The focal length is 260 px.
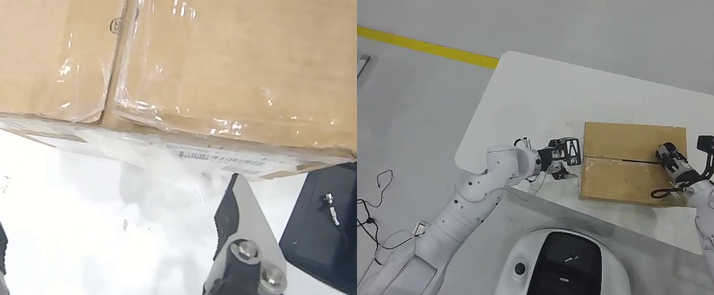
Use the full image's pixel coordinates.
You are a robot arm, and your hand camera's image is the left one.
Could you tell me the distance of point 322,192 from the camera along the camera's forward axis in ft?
2.182

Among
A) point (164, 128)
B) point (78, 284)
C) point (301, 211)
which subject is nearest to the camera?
point (164, 128)

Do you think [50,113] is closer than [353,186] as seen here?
Yes

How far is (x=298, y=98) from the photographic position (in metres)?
0.143

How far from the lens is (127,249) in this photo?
280 mm

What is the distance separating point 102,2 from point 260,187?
23.4 cm

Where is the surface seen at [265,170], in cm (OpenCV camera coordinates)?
(6.5, 1.8, 21.7)

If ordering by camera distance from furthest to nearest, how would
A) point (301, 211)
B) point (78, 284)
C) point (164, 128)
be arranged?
point (301, 211)
point (78, 284)
point (164, 128)

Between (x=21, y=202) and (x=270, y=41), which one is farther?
(x=21, y=202)

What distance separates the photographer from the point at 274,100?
0.466ft

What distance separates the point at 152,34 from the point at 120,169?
182mm

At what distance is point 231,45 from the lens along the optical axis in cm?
14.6

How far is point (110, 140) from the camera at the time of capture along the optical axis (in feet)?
0.569

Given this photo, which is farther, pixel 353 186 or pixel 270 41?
pixel 353 186

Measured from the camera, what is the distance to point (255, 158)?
0.175 meters

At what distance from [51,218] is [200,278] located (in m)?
0.184

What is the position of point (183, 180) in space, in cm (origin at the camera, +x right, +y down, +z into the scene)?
(0.6, 3.6, 29.3)

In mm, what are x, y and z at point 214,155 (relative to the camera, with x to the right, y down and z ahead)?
(23, 5, 179)

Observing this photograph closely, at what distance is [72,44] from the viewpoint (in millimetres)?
145

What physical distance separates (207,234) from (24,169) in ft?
0.781

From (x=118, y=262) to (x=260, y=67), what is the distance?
0.792ft

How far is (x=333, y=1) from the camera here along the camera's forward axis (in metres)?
0.151

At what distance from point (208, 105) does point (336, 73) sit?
6.2 centimetres
